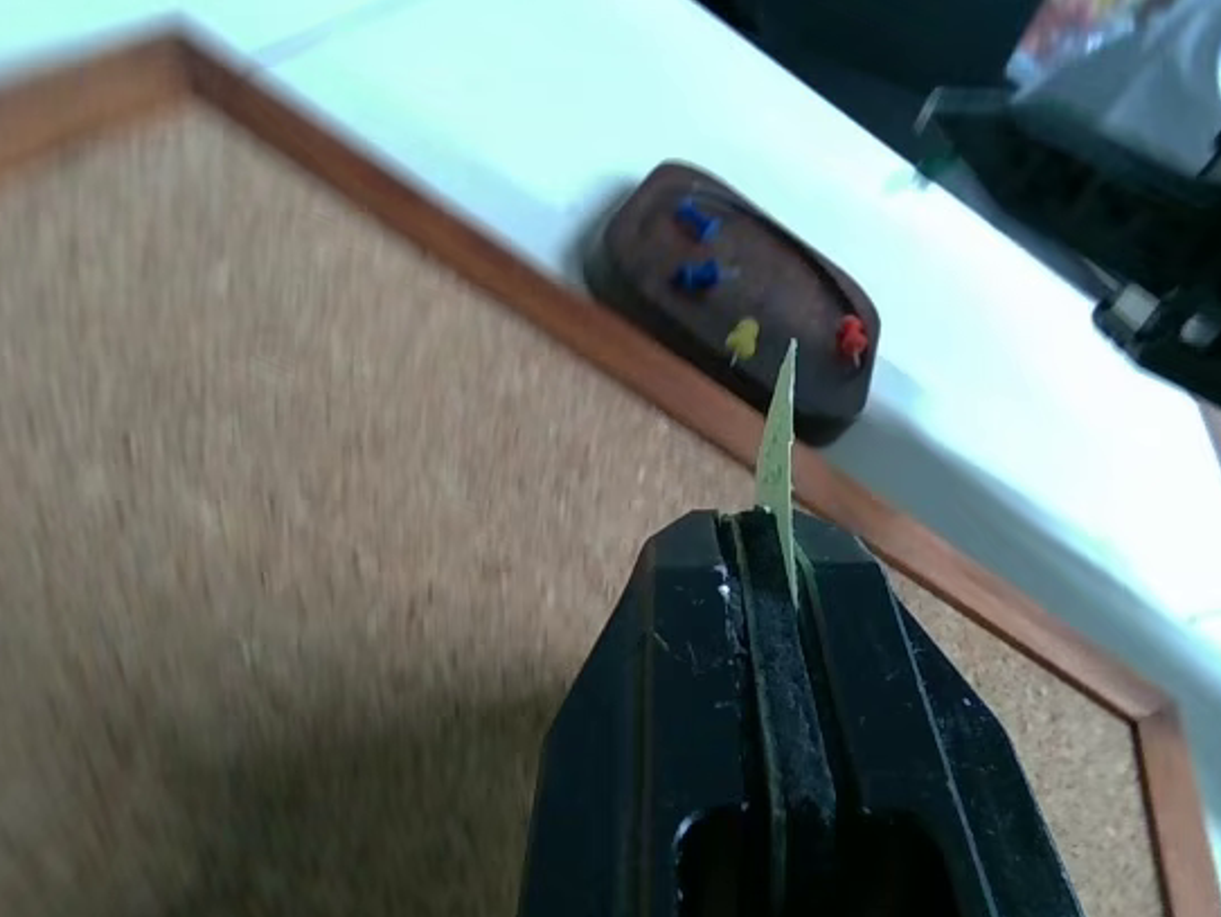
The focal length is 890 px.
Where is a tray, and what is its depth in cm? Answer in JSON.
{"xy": [789, 266], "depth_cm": 29.5}
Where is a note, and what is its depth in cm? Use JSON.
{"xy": [780, 431], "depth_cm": 11.3}
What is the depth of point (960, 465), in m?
0.29
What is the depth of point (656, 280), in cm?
24.1
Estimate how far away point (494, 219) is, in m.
0.23
